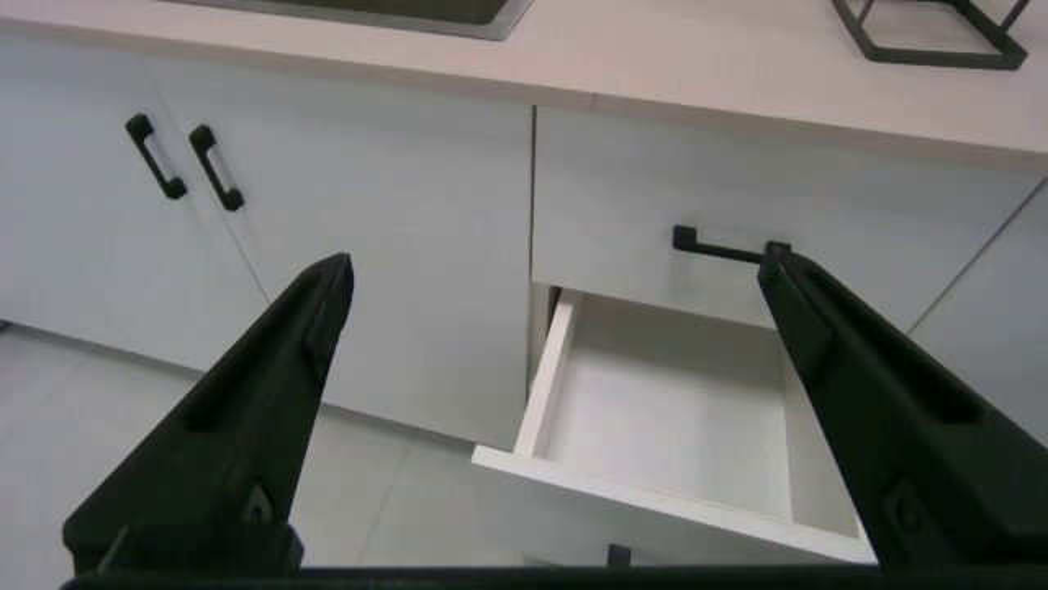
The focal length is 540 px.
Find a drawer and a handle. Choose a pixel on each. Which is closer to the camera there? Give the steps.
Drawer: at (893, 220), depth ≈ 43.9 cm
Handle: at (140, 128), depth ≈ 57.5 cm
Depths: 43.9 < 57.5
Answer: drawer
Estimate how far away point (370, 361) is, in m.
0.810
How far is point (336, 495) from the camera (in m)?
0.959
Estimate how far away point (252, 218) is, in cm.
64.5
